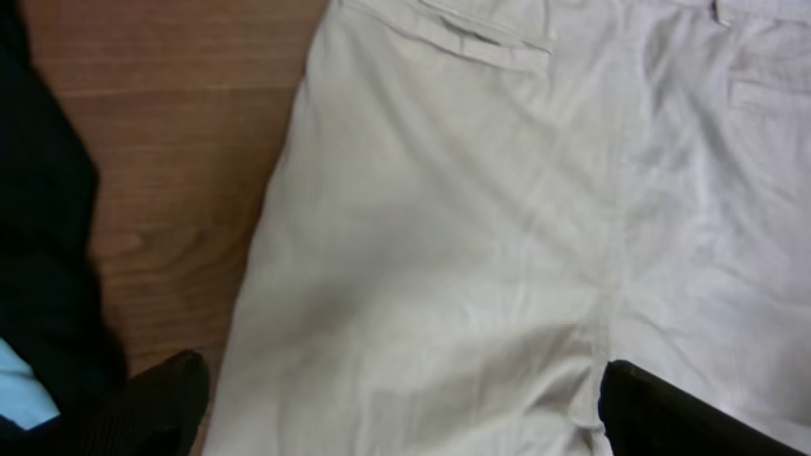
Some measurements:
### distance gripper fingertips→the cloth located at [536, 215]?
Around 9.0 inches to the cloth located at [536, 215].

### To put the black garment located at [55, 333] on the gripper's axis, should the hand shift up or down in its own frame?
Go down.

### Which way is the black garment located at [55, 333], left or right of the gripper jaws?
The black garment located at [55, 333]? left.

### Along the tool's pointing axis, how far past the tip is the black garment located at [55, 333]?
Still 4.5 inches.

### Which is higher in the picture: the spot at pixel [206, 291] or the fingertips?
In the picture, the spot at pixel [206, 291] appears higher than the fingertips.

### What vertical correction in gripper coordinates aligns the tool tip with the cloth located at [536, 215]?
It's 2.0 inches down in the gripper's frame.

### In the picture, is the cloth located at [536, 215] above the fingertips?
Yes.

